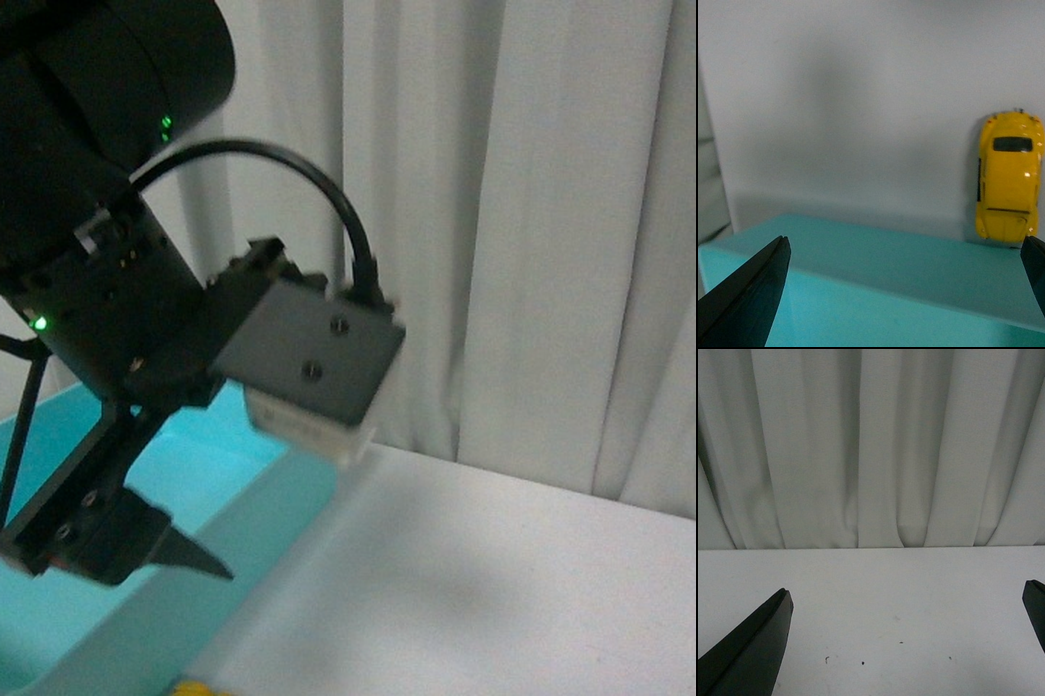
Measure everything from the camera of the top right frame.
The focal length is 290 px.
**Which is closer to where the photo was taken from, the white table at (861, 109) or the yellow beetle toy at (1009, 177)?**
The yellow beetle toy.

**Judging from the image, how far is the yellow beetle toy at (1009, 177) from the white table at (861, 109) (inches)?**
~6 inches.

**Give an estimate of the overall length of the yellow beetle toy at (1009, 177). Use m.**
~0.10 meters.

